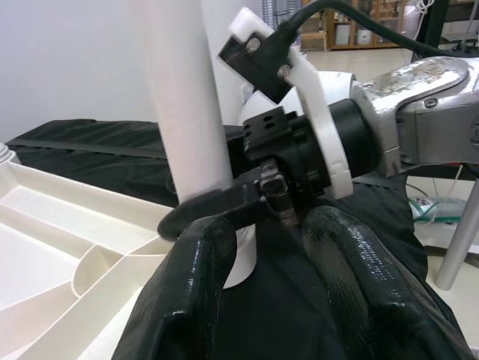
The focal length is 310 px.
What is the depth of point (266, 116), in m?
0.18
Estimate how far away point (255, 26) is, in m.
0.14
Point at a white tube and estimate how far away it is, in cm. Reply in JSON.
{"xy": [172, 26], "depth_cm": 13.9}
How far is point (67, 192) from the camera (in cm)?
31.7
